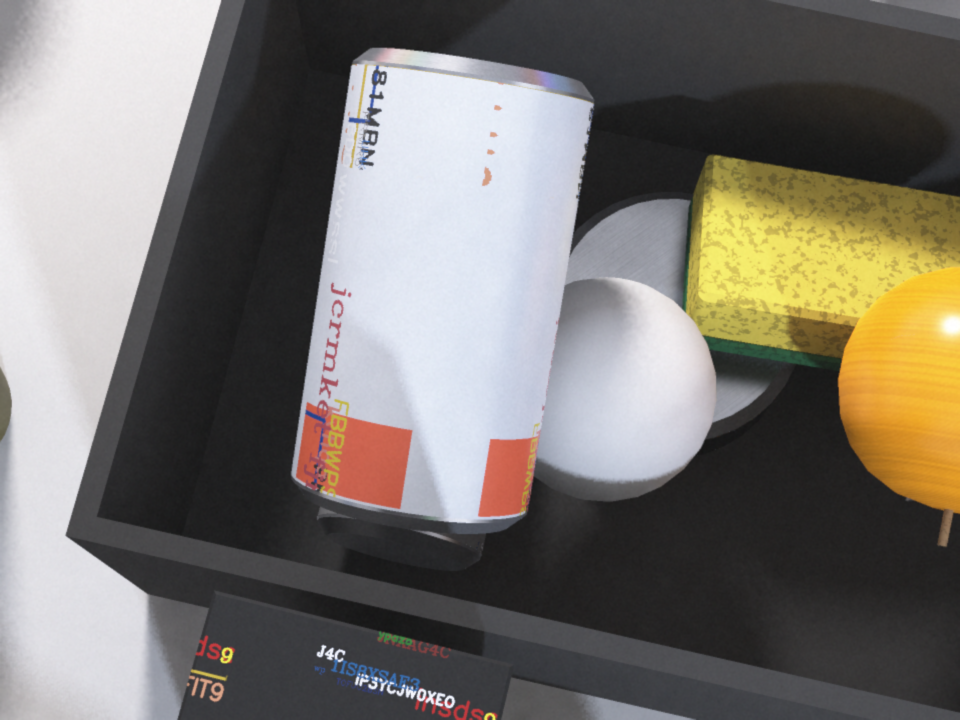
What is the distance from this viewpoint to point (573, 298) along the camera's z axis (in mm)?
494

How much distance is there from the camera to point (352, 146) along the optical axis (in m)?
0.446

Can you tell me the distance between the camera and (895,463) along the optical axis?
1.516 feet

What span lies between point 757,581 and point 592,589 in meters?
0.055

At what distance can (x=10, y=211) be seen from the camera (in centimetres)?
59.9

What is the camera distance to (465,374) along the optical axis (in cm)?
43.8

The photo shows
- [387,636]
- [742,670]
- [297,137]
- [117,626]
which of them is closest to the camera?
[387,636]

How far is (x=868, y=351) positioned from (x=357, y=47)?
0.216 meters

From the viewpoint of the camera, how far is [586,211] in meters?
0.597

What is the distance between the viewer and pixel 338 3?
55.5cm

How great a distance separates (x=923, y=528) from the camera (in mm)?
569

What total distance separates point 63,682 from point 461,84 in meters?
0.253

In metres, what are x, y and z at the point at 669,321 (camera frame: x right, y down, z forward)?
(0.054, -0.011, 0.490)

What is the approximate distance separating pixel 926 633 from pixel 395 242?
0.241 meters

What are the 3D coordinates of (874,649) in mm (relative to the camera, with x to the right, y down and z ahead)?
(129, 95, 559)

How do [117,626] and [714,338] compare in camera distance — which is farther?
[117,626]

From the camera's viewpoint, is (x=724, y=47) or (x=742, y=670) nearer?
(x=742, y=670)

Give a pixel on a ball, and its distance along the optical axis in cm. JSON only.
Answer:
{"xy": [623, 392], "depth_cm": 47.8}
